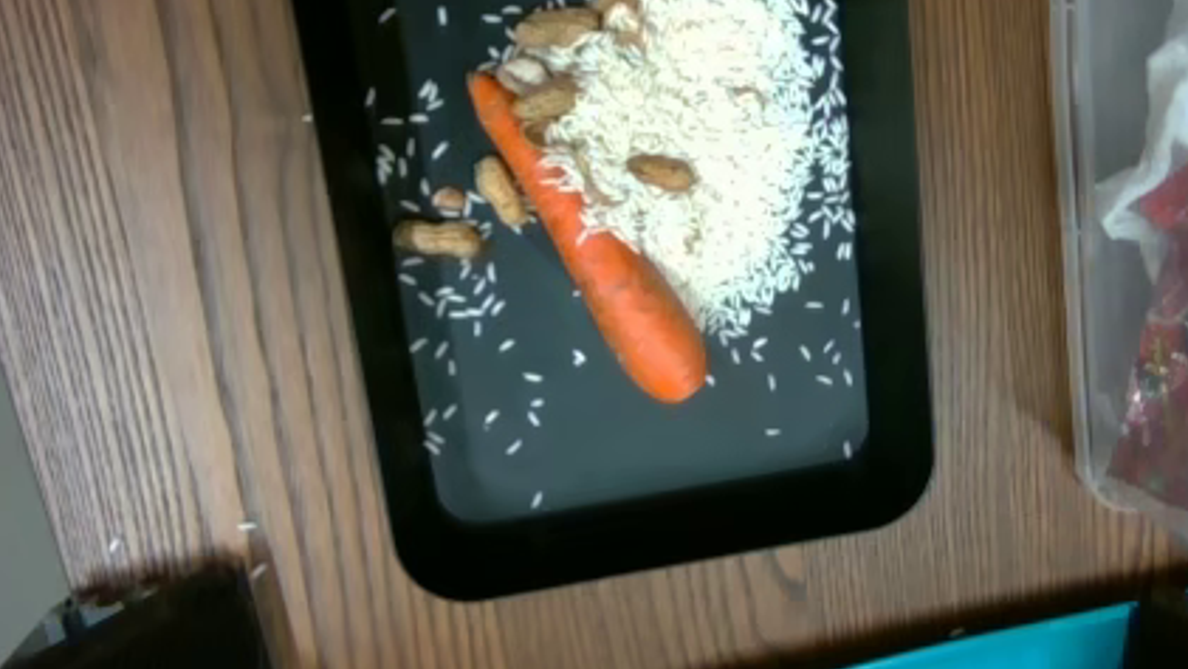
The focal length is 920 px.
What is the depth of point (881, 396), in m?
0.35
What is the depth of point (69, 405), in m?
0.30
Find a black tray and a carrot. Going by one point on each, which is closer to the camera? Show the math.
Black tray: at (641, 484), depth ≈ 34.6 cm
Carrot: at (647, 328), depth ≈ 31.2 cm
Compare the depths: 31.2 < 34.6
Closer to the camera: carrot
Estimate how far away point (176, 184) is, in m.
0.30
